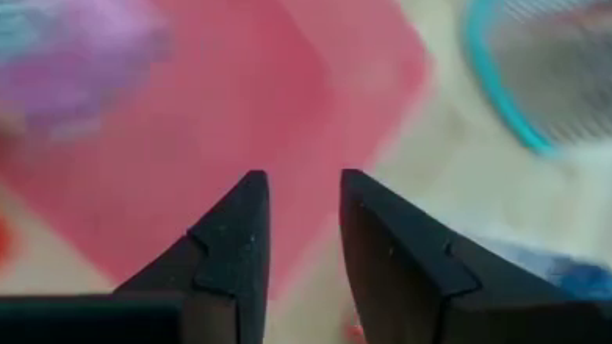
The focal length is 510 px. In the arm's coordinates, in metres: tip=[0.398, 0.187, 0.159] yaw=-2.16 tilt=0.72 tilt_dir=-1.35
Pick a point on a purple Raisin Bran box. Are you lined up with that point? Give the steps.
Purple Raisin Bran box: at (8, 7)
Going straight down, the gripper lands at: (107, 180)
Error right in the image: about -0.056 m
Error up in the image: about 0.041 m
Image right, in the arm's axes = (cos(yaw), sin(yaw)) = (cos(-2.16), sin(-2.16)) = (-0.556, -0.831)
Image up, in the arm's axes = (-sin(yaw), cos(yaw)) = (0.831, -0.556)
Move = error right * image right + error up * image up = -0.056 * (-0.556, -0.831) + 0.041 * (0.831, -0.556) = (0.065, 0.024) m
Target = tip + move = (0.398, 0.187) + (0.065, 0.024) = (0.463, 0.211) m
Length of the move = sqrt(0.065^2 + 0.024^2) = 0.069 m
Lined up (within 0.02 m)? 0.069 >= 0.02, so no
